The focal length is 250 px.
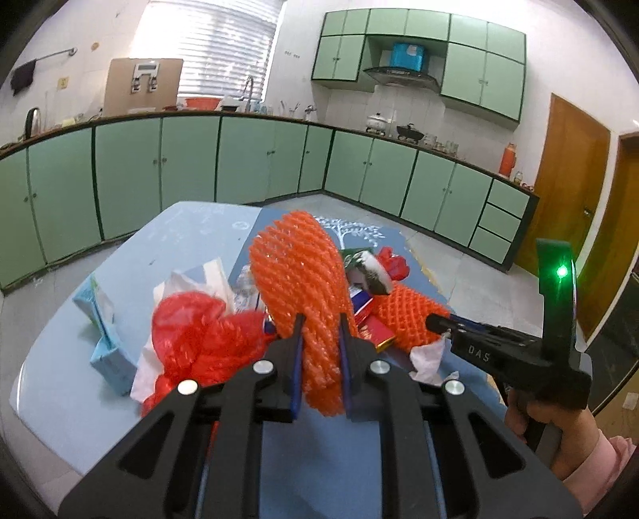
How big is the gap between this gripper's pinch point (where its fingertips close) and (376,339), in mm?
119

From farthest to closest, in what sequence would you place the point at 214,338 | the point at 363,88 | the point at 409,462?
the point at 363,88, the point at 214,338, the point at 409,462

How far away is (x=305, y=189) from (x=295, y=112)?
100.2 centimetres

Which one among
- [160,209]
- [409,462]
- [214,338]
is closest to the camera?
[409,462]

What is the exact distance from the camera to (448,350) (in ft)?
0.860

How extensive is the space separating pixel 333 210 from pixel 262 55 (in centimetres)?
182.3

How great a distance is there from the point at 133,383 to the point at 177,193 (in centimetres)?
159.0

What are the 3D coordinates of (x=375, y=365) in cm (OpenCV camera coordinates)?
(1.8, 3.4, 7.4)

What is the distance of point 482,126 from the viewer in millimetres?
1892

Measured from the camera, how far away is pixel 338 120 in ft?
9.389

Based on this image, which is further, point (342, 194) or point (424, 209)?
point (342, 194)

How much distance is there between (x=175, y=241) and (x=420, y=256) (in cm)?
172.0

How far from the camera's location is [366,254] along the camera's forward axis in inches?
10.05

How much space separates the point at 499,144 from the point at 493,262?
1272 mm

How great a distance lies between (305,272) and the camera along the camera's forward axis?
0.117m

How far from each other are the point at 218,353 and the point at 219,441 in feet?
0.400

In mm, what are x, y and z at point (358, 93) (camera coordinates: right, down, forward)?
(469, -2143, 2565)

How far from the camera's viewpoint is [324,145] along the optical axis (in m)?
2.406

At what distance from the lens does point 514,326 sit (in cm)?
115.6

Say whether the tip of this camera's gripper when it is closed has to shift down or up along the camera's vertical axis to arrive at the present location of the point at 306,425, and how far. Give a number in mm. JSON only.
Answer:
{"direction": "down", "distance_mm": 96}

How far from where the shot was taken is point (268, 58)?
183.4 centimetres

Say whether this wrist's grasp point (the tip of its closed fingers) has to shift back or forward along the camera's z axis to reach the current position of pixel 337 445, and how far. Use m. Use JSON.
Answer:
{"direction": "forward", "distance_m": 0.021}

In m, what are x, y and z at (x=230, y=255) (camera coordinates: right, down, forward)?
(-0.140, -0.010, 0.360)

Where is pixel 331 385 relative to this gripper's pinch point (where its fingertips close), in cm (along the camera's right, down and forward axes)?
(0.4, 1.3, -4.3)

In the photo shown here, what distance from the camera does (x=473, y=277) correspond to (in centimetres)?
162.3

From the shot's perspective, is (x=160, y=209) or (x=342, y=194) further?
(x=342, y=194)

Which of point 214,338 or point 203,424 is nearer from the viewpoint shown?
point 203,424
